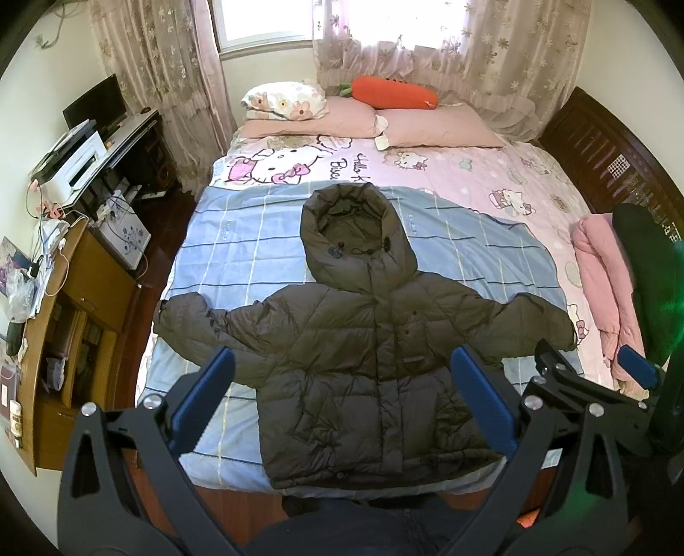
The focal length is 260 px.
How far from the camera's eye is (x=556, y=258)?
0.729 metres

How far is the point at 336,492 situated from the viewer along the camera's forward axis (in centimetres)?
40.3

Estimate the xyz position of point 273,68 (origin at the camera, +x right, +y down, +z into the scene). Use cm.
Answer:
(-33.3, -100.5, 94.3)

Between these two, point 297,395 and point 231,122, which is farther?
point 231,122

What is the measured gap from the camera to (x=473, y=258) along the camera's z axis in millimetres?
717

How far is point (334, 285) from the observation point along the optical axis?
58.0 centimetres

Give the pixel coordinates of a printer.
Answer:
(81, 161)

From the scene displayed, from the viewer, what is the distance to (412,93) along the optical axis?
3.323 feet

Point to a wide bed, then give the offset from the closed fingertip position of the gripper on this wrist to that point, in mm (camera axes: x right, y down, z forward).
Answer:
(492,180), offset (639, -448, 812)

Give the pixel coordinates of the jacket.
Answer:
[364, 342]

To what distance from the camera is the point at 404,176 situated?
2.992 ft

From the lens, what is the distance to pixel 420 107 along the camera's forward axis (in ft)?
3.488

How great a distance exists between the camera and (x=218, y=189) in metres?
0.878

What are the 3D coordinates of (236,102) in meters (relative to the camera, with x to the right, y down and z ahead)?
(-0.562, -0.917, 1.085)

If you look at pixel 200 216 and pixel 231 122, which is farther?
pixel 231 122

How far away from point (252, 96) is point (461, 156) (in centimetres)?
97.8

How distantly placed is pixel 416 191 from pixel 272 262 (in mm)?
537

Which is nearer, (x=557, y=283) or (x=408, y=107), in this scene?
(x=557, y=283)

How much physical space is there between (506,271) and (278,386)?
0.701m

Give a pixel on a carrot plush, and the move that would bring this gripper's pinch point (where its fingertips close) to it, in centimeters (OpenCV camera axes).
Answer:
(393, 92), offset (24.4, -91.2, 88.5)

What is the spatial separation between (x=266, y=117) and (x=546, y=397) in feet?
4.211
